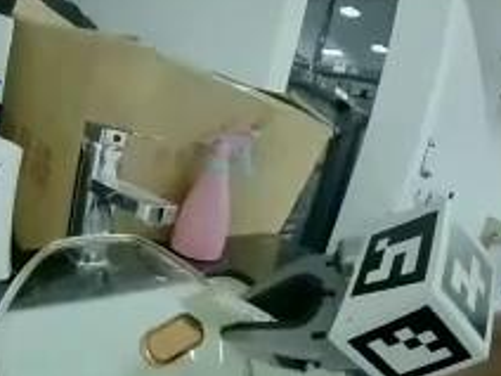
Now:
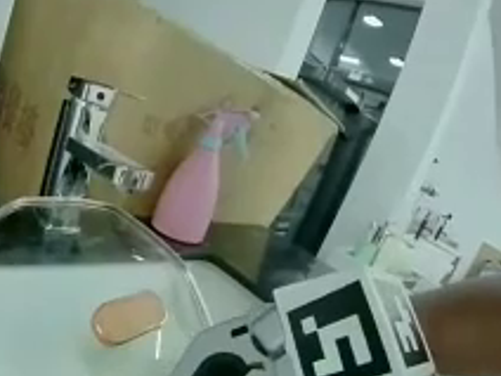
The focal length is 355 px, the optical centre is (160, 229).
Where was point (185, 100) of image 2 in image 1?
[191, 129]
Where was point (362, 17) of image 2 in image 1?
[339, 9]
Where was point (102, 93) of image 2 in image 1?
[118, 136]
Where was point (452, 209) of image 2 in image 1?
[453, 187]
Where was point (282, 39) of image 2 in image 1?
[269, 50]
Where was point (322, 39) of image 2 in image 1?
[304, 38]
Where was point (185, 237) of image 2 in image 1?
[204, 256]
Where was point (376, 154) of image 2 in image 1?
[372, 146]
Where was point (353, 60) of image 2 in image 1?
[335, 52]
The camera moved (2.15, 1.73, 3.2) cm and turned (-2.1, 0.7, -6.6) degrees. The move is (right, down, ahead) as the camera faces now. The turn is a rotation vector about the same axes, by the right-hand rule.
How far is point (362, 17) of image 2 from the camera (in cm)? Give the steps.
Match in image 1: (339, 9)
Lens distortion: too large to triangulate
Depth by eye ≈ 495.3 cm
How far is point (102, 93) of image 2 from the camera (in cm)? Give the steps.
Match in image 1: (118, 136)
Lens distortion: too large to triangulate
Depth by eye ≈ 36.0 cm
